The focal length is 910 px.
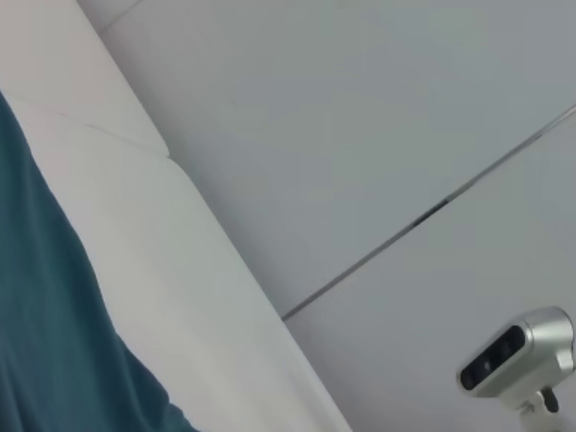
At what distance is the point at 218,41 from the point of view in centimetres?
98.6

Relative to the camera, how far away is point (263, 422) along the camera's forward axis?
0.692 meters

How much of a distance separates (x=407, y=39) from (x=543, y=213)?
223 millimetres

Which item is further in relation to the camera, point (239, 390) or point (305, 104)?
point (305, 104)

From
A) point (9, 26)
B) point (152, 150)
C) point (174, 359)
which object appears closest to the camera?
point (174, 359)

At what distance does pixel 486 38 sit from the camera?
897 millimetres

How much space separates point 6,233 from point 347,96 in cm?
49.1

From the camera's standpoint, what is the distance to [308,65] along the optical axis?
3.127ft

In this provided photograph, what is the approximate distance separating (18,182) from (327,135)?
429 mm

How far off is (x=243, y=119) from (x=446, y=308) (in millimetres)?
290

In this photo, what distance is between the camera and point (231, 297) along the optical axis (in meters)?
0.817

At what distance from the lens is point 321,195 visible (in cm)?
93.8

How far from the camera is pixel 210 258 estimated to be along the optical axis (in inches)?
32.87

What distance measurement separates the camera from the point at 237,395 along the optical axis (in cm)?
68.2

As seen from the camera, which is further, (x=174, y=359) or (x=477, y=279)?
(x=477, y=279)

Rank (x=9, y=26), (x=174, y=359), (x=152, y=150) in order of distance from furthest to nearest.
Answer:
(x=152, y=150), (x=9, y=26), (x=174, y=359)

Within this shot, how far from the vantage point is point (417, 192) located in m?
0.909

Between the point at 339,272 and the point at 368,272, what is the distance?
30mm

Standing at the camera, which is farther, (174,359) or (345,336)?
(345,336)

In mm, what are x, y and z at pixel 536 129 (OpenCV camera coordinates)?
(241, -84, 877)

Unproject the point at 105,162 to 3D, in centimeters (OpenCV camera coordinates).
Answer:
(-15.1, -4.4, 76.2)

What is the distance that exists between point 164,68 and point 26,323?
1.860ft

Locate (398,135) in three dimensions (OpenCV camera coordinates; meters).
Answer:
(0.112, -0.081, 0.919)
